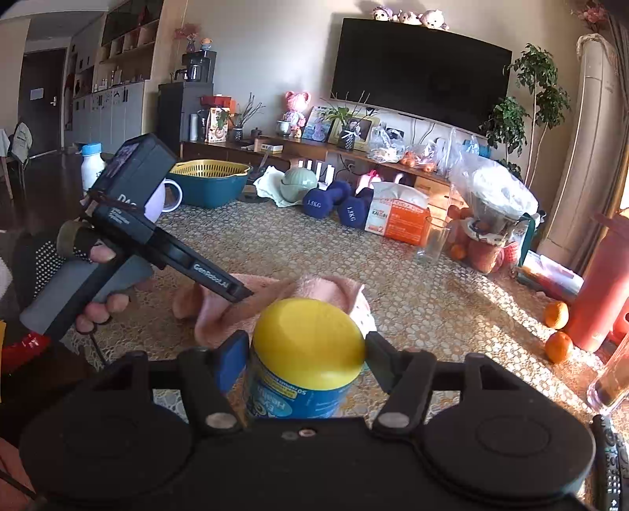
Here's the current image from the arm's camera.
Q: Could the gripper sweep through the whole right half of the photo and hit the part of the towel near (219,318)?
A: no
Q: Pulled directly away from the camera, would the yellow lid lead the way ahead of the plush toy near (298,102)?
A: no
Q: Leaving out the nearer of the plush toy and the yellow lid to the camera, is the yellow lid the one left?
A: no
